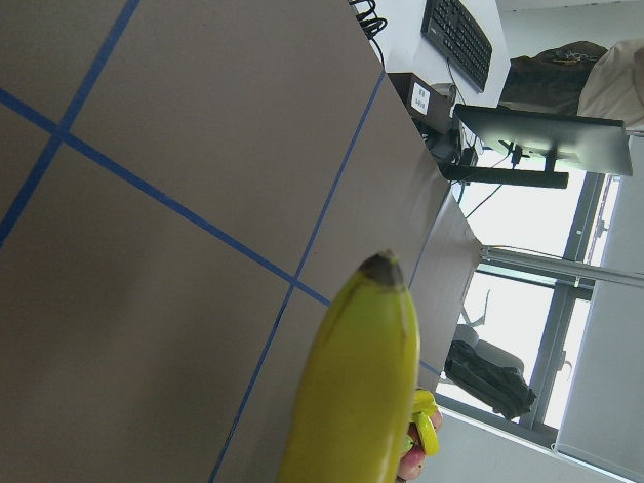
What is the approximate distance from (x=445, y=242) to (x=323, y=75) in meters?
0.63

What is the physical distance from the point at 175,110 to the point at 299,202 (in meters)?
0.24

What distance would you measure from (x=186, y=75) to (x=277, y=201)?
211mm

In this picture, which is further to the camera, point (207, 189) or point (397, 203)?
point (397, 203)

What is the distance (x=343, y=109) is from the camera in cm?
73.8

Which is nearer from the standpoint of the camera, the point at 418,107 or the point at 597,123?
the point at 597,123

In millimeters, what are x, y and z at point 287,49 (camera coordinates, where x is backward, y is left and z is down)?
(-618, 44, -248)

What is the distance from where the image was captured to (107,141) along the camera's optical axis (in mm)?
451

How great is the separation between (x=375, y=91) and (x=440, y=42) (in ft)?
1.54

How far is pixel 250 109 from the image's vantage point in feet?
1.93

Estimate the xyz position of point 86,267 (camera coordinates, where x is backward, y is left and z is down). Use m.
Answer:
(-0.457, 0.226, 0.025)

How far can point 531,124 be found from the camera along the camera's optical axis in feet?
3.21

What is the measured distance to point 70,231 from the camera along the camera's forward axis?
43.9 cm

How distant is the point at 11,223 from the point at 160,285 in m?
0.17

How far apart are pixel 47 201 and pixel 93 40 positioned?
14.9cm

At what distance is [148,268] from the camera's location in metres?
0.51

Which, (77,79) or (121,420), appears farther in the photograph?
(121,420)

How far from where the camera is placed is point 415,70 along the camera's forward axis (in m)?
1.10

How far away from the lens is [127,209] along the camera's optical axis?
48.1cm

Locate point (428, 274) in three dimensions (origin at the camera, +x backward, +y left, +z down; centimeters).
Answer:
(-113.2, -25.2, 7.8)

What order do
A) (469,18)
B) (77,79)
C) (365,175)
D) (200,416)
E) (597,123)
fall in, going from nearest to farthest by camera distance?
(77,79)
(200,416)
(365,175)
(597,123)
(469,18)

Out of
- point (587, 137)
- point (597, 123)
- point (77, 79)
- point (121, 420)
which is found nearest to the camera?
point (77, 79)

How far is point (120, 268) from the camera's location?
48.6 centimetres
